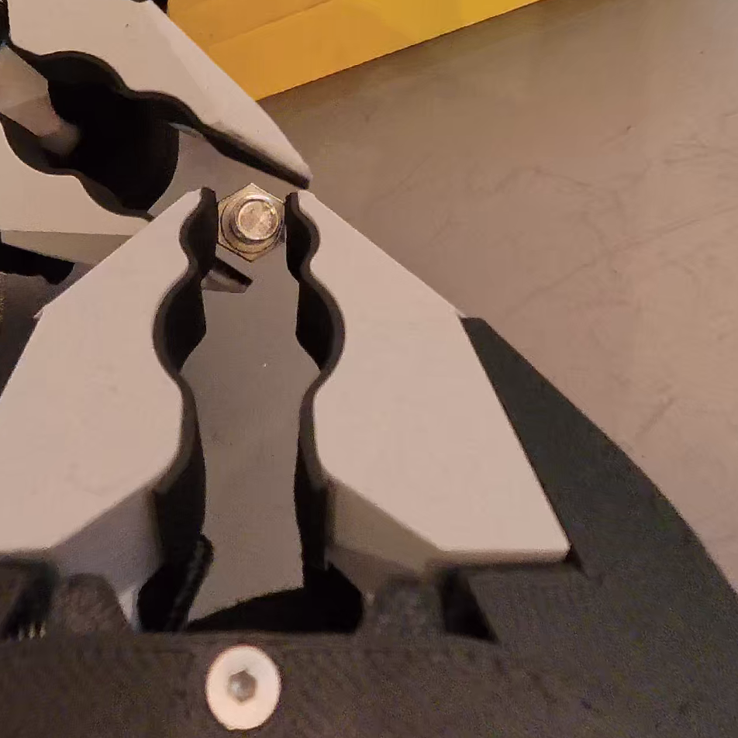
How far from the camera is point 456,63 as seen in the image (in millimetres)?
326

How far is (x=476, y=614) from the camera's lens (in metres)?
0.069

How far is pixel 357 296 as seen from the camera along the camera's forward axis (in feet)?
0.326

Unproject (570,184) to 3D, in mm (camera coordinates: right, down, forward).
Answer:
(86, -84, 283)

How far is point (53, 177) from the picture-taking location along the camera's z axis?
0.463ft

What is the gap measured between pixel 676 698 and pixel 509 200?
9.77 inches

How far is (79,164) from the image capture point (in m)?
0.192

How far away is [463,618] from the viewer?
0.231ft

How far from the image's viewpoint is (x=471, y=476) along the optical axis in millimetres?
78

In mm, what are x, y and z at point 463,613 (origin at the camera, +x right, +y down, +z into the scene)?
(8, 23, 70)

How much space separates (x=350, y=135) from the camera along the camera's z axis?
32.0 cm

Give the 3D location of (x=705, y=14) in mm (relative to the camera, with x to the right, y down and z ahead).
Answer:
(160, -174, 310)

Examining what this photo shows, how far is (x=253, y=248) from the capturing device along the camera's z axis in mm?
134

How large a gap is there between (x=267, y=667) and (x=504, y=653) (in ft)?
0.065
